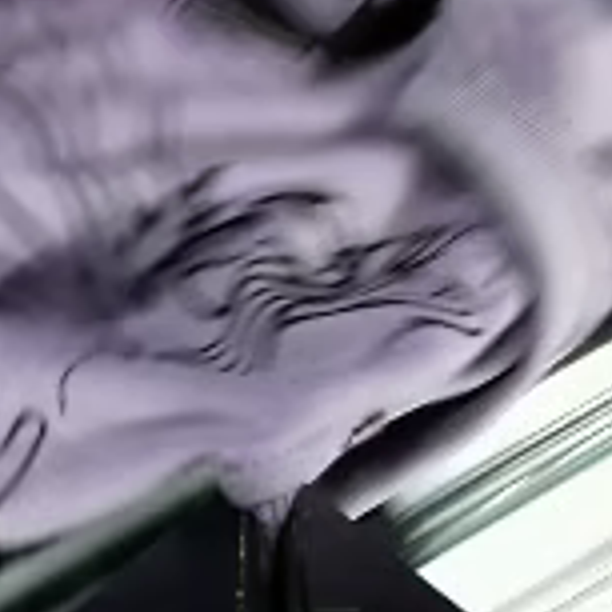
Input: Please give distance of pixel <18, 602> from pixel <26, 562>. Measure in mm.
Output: 17 mm
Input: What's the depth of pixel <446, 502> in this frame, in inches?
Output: 15.1 in
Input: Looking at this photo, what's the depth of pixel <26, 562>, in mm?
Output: 347 mm
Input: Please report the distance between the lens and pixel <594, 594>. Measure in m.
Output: 0.417 m
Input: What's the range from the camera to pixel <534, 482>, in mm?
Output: 392 mm
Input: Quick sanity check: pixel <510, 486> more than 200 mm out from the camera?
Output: yes
